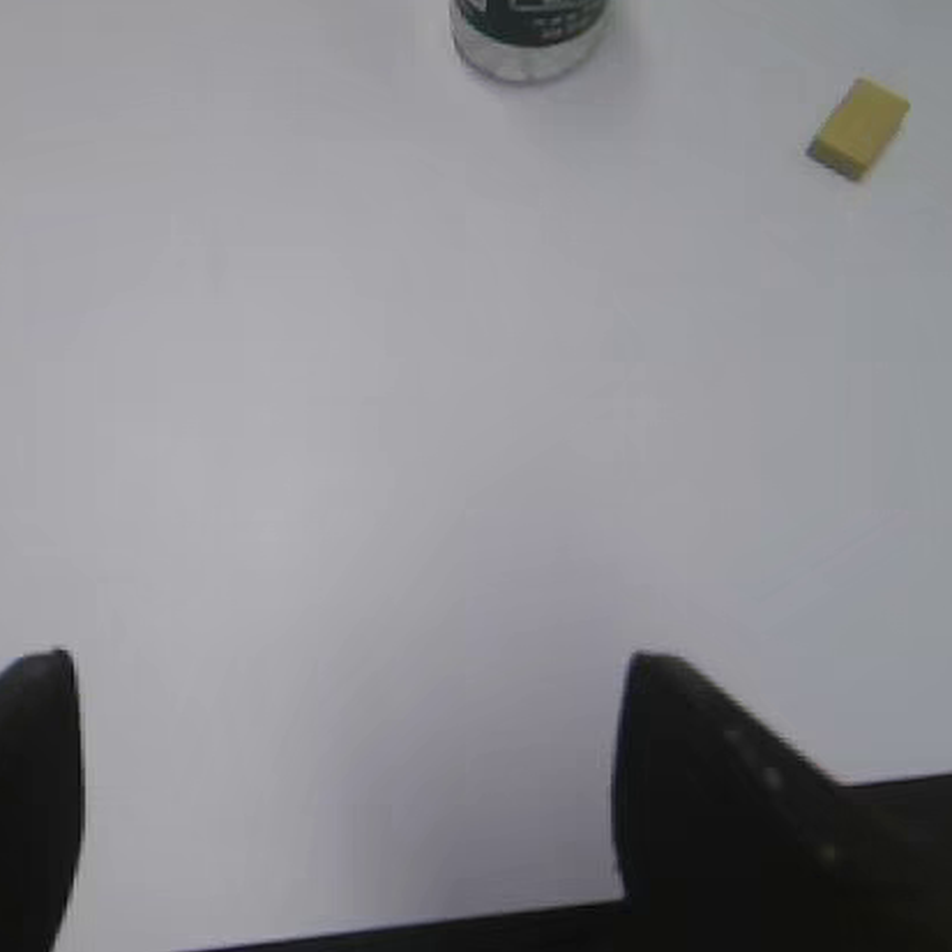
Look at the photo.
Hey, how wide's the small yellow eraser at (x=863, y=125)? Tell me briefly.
The breadth of the small yellow eraser at (x=863, y=125) is about 2.1 centimeters.
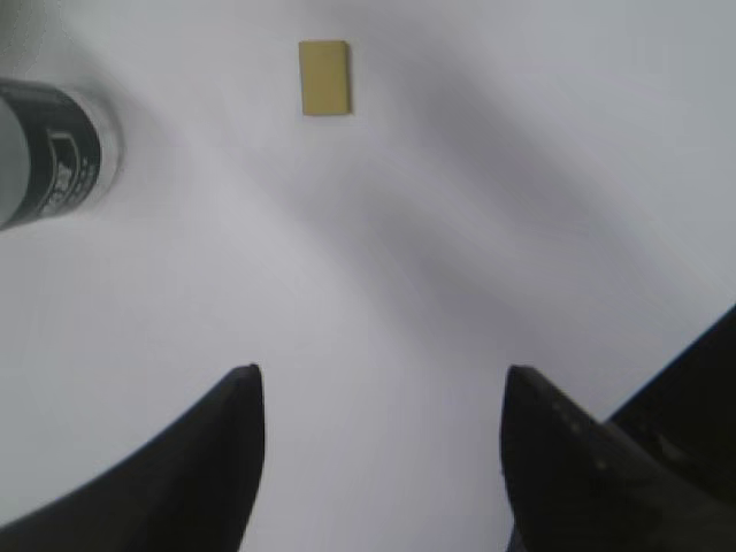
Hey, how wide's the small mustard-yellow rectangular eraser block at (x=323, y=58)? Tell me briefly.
The breadth of the small mustard-yellow rectangular eraser block at (x=323, y=58) is about 2.1 centimeters.
